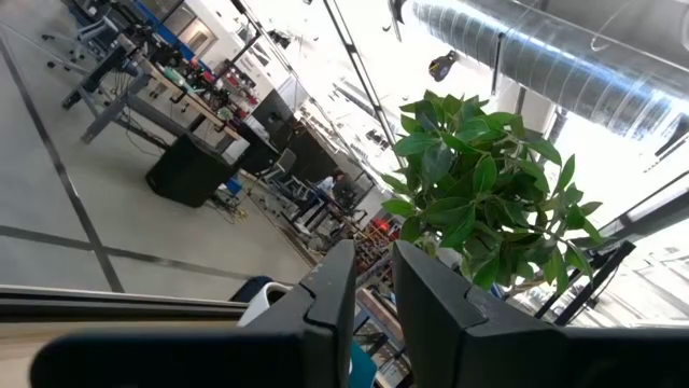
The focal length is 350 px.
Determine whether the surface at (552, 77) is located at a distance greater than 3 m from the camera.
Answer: No.
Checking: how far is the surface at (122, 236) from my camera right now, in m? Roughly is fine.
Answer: 2.29 m.
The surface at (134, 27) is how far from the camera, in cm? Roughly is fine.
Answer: 321 cm.
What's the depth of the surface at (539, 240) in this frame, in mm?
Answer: 296 mm.
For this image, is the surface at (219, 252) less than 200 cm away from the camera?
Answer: No.
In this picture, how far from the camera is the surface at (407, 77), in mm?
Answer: 3597 mm.
